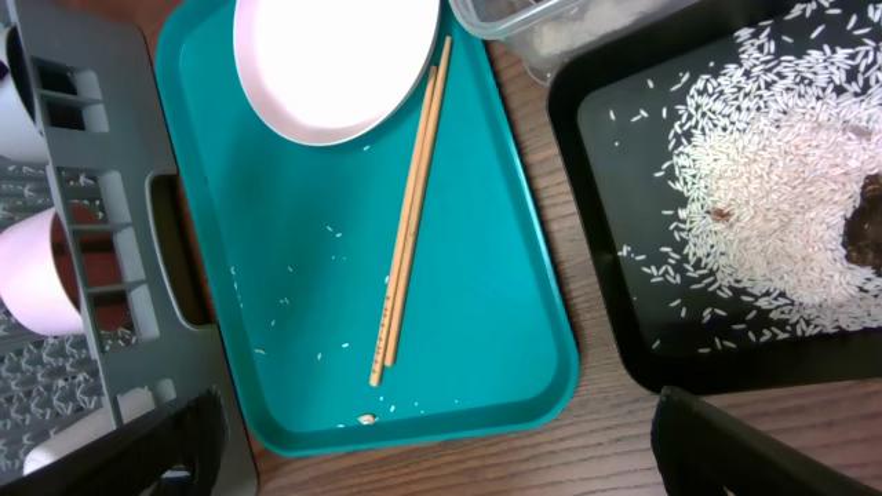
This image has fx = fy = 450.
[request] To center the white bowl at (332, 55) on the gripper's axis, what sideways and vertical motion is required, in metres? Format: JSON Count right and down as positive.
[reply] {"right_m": -0.084, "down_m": -0.062}
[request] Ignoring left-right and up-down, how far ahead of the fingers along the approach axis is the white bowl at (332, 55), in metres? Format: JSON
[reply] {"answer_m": 0.305}
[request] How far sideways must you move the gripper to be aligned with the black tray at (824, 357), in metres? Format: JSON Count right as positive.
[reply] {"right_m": 0.196}
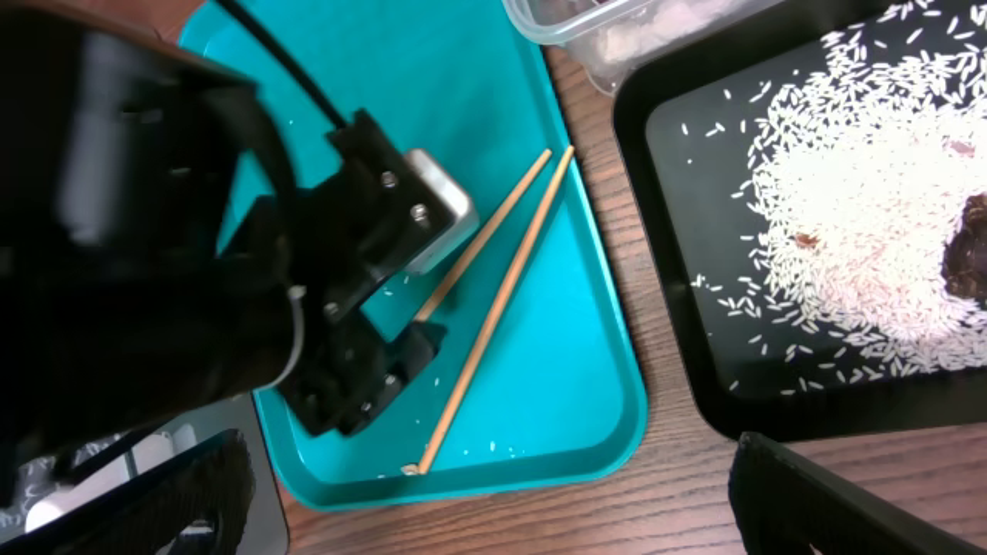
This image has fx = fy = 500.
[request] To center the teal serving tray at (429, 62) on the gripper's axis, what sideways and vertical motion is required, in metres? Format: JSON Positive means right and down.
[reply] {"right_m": -0.042, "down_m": -0.062}
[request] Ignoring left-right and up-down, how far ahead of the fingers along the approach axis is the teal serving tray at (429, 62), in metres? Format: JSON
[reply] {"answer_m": 0.287}
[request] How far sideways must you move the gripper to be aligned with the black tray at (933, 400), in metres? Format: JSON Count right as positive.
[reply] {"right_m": 0.200}
